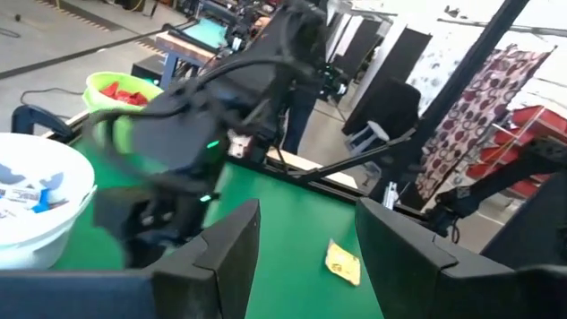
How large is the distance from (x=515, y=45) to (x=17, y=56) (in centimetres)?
412.5

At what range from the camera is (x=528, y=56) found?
7.125 ft

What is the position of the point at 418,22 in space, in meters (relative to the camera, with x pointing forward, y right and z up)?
(3.649, 1.714, 1.731)

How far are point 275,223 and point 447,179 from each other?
238.9cm

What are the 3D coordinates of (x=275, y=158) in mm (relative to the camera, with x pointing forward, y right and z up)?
(798, -22, 4)

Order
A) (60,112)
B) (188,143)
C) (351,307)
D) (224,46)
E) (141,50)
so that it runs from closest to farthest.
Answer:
1. (188,143)
2. (351,307)
3. (224,46)
4. (60,112)
5. (141,50)

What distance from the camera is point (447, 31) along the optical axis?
327.2 cm

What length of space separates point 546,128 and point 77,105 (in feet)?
15.883

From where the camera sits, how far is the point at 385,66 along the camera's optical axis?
151.05 inches

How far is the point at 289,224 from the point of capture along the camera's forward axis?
0.621 m

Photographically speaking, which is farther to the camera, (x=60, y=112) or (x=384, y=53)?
(x=384, y=53)

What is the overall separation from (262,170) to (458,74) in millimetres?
509

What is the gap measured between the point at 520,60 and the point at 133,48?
407.9cm

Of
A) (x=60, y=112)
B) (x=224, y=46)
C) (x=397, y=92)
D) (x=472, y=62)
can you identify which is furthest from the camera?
(x=397, y=92)

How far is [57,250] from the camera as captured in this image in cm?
35.1

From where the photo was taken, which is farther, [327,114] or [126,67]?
[327,114]

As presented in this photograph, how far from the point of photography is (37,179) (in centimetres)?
37.4

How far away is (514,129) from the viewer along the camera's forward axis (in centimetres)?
361.8

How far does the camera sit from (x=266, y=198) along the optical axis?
66.7cm

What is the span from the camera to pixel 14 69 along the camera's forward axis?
2.222 metres

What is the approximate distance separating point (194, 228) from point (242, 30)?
1.677m

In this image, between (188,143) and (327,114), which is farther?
(327,114)

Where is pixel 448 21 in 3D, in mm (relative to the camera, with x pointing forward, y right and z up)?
(3318, 1903, 1588)
